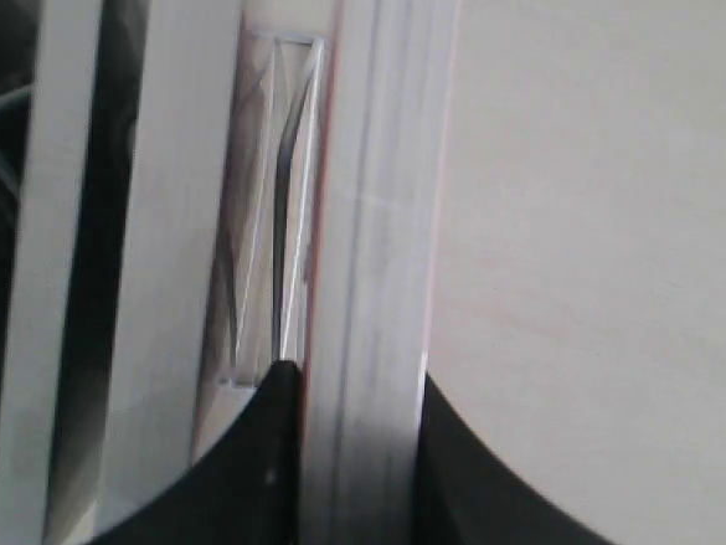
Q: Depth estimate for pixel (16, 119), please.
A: Depth: 15.8 cm.
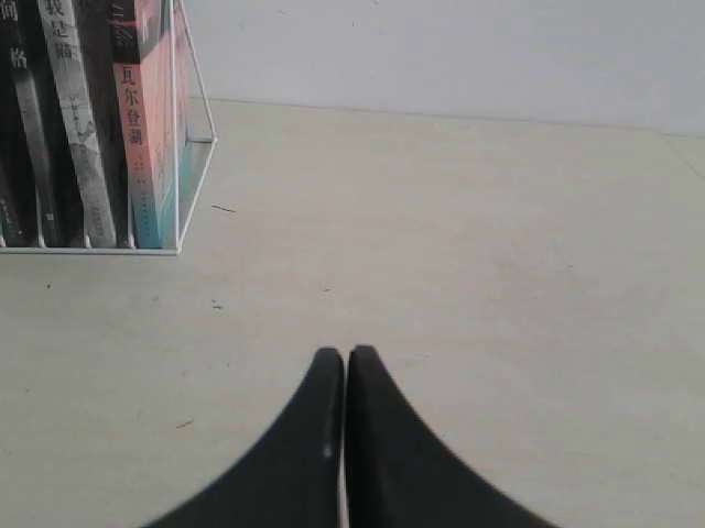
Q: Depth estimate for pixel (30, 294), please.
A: Depth: 37.5 cm.
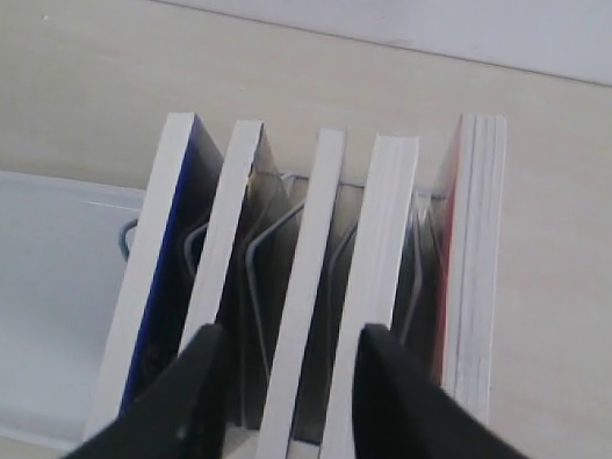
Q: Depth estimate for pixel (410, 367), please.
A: Depth: 9.8 cm.
